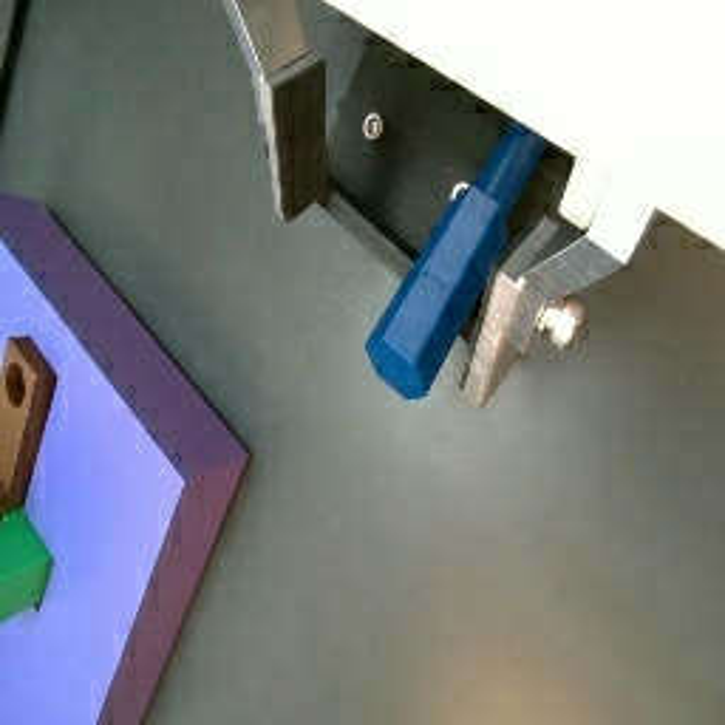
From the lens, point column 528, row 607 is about 200 millimetres away.
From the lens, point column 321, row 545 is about 244 millimetres away.
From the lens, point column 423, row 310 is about 134 millimetres away.
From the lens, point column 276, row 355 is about 251 millimetres away.
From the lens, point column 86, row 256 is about 314 millimetres away.
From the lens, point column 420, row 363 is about 131 millimetres away.
